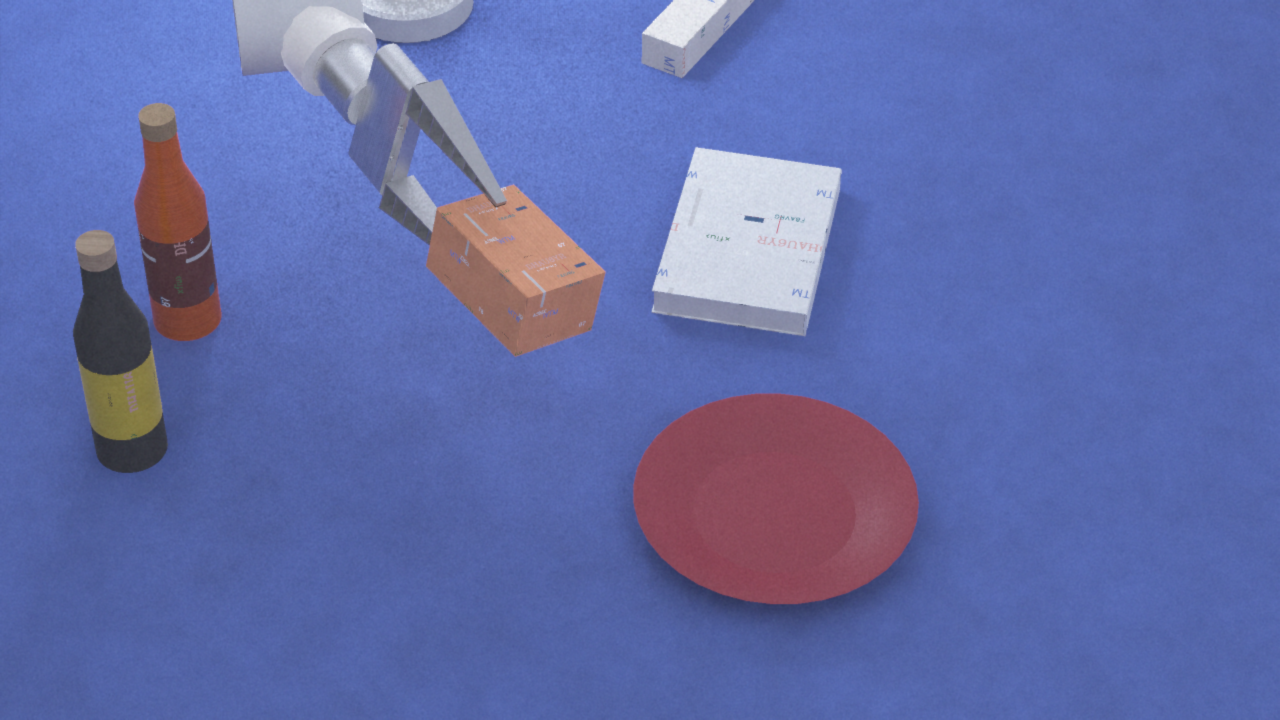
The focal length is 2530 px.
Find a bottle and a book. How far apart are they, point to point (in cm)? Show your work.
Bottle: pixel (174, 234), depth ≈ 214.2 cm
Book: pixel (747, 241), depth ≈ 229.3 cm
Offset in the image plane ≈ 49.1 cm
Depth offset = 229.3 - 214.2 = 15.1 cm
Distance = √(offset in the image plane² + depth offset²) = √(49.1² + 15.1²) = 51.4 cm
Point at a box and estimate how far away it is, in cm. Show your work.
Location: (515, 270)
Edge pixels: (450, 204), (579, 333)
Apparent span = √((579 - 450)² + (333 - 204)²) = 182 px
True span ≈ 14.9 cm
Depth = focal length × true span / apparent span = 2530 × 14.9 / 182 = 207.1 cm
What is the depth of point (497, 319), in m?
2.037
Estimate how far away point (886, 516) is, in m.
2.074
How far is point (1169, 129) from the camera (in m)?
2.460
